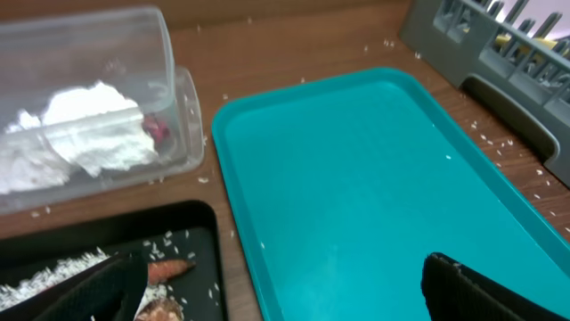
> What's the forward offset of the black tray located at (32, 252) from the fingertips along the tool axis? No need to be exact.
129 mm
> Estimate how much forward motion is left before the fingertips draw level with the bare teal tray located at (367, 188). No need to be exact.
215 mm
> Tell me the sideways offset of the black tray located at (32, 252) relative to the end effector. No need to be exact.
233 mm left
> Compared with the jaws, is the bare teal tray located at (367, 188) on the left or the right?
right
